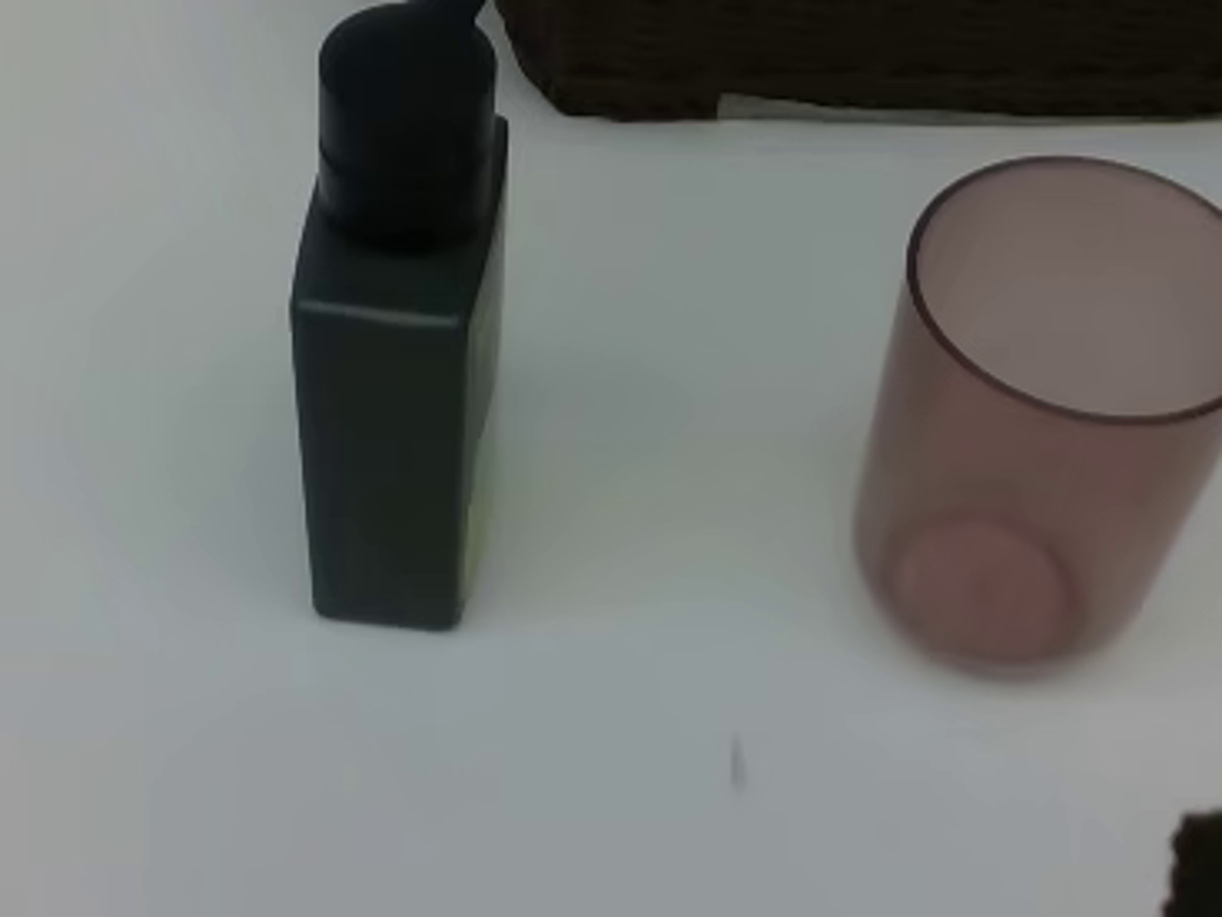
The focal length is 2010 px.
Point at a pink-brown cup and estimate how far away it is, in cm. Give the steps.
Pixel: (1090, 320)
Edges: (909, 632), (1158, 177)
Apparent size = √((1158 - 909)² + (632 - 177)²) = 519 px
Real size ≈ 10.8 cm
Distance = focal length × real size / apparent size = 2010 × 10.8 / 519 = 41.8 cm
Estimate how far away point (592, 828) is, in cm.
41.1
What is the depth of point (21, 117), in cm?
54.6
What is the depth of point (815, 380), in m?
0.491
